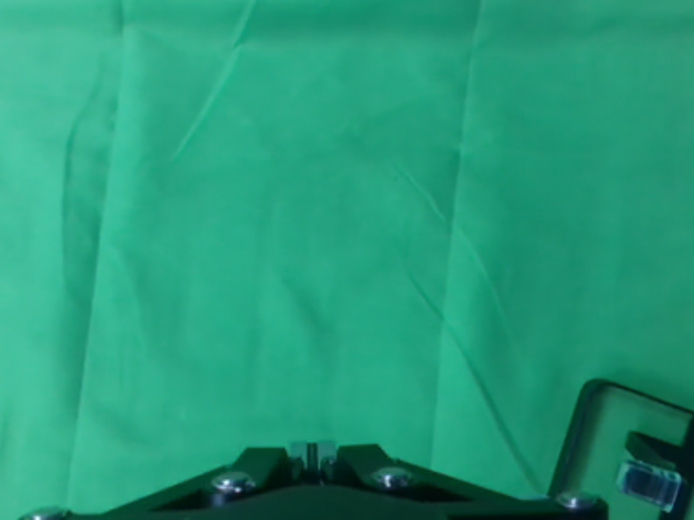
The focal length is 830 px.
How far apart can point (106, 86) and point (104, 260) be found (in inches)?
3.46

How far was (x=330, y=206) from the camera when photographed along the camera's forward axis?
42.0cm

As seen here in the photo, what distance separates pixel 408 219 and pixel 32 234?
189 millimetres

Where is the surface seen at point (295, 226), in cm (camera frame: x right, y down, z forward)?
(-2.6, -1.7, 42.0)

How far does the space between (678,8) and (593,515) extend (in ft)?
1.19

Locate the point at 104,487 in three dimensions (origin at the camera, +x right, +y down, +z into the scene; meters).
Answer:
(-0.120, 0.113, 0.418)

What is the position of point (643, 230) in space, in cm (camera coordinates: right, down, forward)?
(14.8, -1.5, 42.3)

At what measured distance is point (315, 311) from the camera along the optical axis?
421mm

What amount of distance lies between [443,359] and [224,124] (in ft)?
0.53

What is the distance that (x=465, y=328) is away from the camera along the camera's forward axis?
0.42 metres

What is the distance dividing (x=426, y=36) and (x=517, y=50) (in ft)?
0.15

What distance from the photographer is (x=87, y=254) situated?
0.42m

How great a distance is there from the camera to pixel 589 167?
0.42 m

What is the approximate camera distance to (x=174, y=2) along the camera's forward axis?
0.42 metres

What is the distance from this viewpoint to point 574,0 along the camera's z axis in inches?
16.52

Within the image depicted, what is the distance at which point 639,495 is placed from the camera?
0.28 metres

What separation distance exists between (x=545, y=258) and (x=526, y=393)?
0.07 m

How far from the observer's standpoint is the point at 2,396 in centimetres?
41.7
